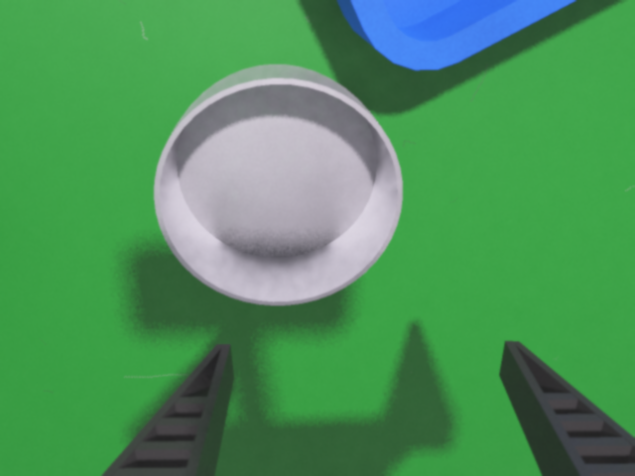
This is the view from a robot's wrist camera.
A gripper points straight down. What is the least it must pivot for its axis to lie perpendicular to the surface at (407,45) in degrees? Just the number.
0
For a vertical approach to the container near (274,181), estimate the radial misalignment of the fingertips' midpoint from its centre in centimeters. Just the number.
3
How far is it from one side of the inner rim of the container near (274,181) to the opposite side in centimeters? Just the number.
7
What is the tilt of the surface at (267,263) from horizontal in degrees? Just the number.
84
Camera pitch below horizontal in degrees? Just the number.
61
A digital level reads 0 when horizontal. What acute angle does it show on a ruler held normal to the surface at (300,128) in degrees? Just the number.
90
